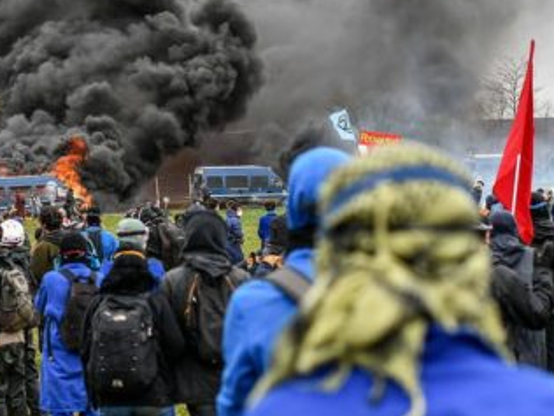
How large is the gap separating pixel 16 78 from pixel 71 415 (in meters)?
50.9

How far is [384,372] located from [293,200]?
6.63 ft

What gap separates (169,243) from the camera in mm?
8645

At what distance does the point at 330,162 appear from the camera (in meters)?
3.84

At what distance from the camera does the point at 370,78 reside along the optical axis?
2742 inches

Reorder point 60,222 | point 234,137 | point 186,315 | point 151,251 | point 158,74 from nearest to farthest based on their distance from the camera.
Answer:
point 186,315 → point 151,251 → point 60,222 → point 158,74 → point 234,137

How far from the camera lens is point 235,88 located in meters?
59.6

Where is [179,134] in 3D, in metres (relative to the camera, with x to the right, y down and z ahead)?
(-4.66, -3.52, 55.12)

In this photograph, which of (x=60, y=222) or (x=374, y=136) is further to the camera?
(x=374, y=136)

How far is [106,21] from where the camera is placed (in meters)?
59.6

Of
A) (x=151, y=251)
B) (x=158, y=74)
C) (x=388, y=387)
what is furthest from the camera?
(x=158, y=74)

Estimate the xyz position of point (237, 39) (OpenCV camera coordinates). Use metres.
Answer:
(-2.03, -8.58, 58.89)

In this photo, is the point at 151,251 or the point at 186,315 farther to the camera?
the point at 151,251

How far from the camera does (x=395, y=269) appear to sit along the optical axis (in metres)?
2.01

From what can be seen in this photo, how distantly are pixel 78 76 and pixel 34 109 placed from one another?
2.91 m

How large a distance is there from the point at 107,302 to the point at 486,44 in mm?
68132

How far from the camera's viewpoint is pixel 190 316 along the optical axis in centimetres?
651

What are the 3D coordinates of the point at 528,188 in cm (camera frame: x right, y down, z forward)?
(186, -15, 887)

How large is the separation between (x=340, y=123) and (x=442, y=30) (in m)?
55.6

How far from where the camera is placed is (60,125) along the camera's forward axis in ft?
180

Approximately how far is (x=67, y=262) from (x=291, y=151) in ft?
156

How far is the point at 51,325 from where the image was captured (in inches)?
344

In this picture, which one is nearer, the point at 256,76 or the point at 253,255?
the point at 253,255
